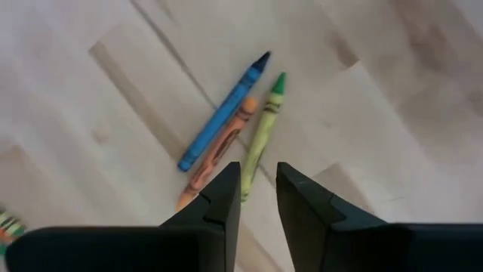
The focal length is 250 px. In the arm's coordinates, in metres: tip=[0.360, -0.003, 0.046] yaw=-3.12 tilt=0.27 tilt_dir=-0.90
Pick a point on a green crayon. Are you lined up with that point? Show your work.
Green crayon: at (263, 132)
Spot straight below the gripper: (270, 152)
Gap right in the image ≈ -0.004 m
Gap up in the image ≈ 0.013 m
Image right, in the arm's axes = (cos(yaw), sin(yaw)) = (cos(-3.12), sin(-3.12)) = (-1.000, -0.022)
Image up, in the arm's axes = (-sin(yaw), cos(yaw)) = (0.022, -1.000)
Move = gap right × image right + gap up × image up = -0.004 × (-1.000, -0.022) + 0.013 × (0.022, -1.000) = (0.004, -0.013) m
Goal = tip + move = (0.360, -0.003) + (0.004, -0.013) = (0.364, -0.016) m
Length of the move = √(0.004² + (-0.013)²) = 0.014 m
Lined up (within 0.02 m)? 0.014 < 0.02, so yes
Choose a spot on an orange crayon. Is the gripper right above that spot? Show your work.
Orange crayon: at (219, 151)
Spot straight below the gripper: (270, 152)
Gap right in the image ≈ -0.032 m
Gap up in the image ≈ 0.001 m
Image right, in the arm's axes = (cos(yaw), sin(yaw)) = (cos(-3.12), sin(-3.12)) = (-1.000, -0.022)
Image up, in the arm's axes = (-sin(yaw), cos(yaw)) = (0.022, -1.000)
Move = gap right × image right + gap up × image up = -0.032 × (-1.000, -0.022) + 0.001 × (0.022, -1.000) = (0.032, 0.000) m
Goal = tip + move = (0.360, -0.003) + (0.032, 0.000) = (0.392, -0.003) m
Length of the move = √(0.032² + 0.000²) = 0.032 m
Lined up (within 0.02 m)? 0.032 ≥ 0.02, so no
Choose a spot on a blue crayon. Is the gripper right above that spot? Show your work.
Blue crayon: at (219, 113)
Spot straight below the gripper: (270, 152)
Gap right in the image ≈ -0.030 m
Gap up in the image ≈ 0.025 m
Image right, in the arm's axes = (cos(yaw), sin(yaw)) = (cos(-3.12), sin(-3.12)) = (-1.000, -0.022)
Image up, in the arm's axes = (-sin(yaw), cos(yaw)) = (0.022, -1.000)
Move = gap right × image right + gap up × image up = -0.030 × (-1.000, -0.022) + 0.025 × (0.022, -1.000) = (0.031, -0.024) m
Goal = tip + move = (0.360, -0.003) + (0.031, -0.024) = (0.391, -0.027) m
Length of the move = √(0.031² + (-0.024)²) = 0.039 m
Lined up (within 0.02 m)? 0.039 ≥ 0.02, so no
